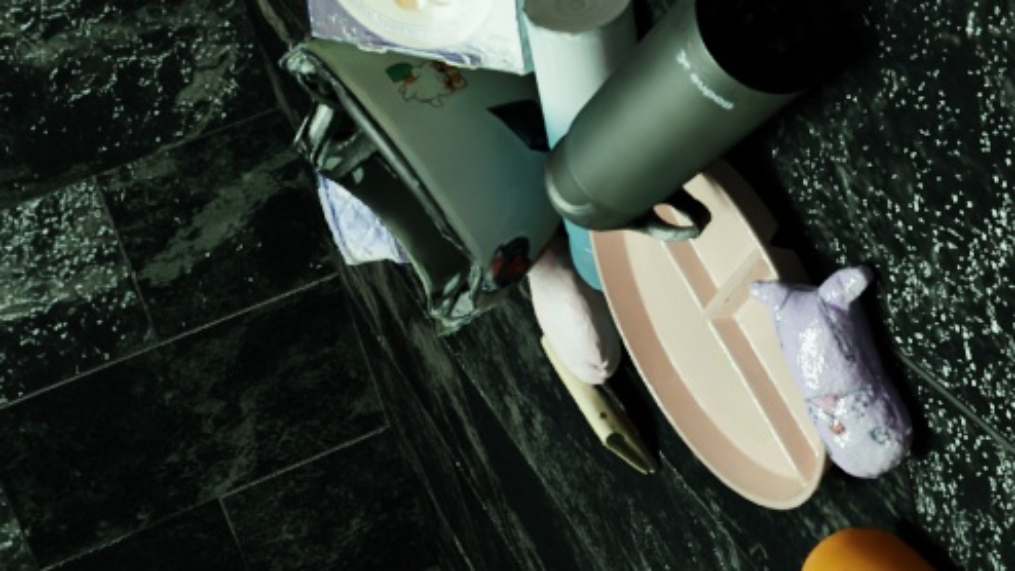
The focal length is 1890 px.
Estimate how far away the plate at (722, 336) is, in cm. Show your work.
Endpoints: (636, 232), (788, 508)
True span ~ 17.6 cm
Span in pixels = sqrt((788 - 636)**2 + (508 - 232)**2) = 315 px
Distance = focal length * true span / span in pixels = 1890 * 17.6 / 315 = 105.6 cm
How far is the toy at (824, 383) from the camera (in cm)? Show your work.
Endpoints: (828, 276), (879, 477)
True span ~ 10.0 cm
Span in pixels = sqrt((879 - 828)**2 + (477 - 276)**2) = 207 px
Distance = focal length * true span / span in pixels = 1890 * 10.0 / 207 = 91.3 cm
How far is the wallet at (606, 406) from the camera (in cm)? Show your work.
Endpoints: (543, 338), (624, 462)
True span ~ 11.7 cm
Span in pixels = sqrt((624 - 543)**2 + (462 - 338)**2) = 148 px
Distance = focal length * true span / span in pixels = 1890 * 11.7 / 148 = 149.4 cm
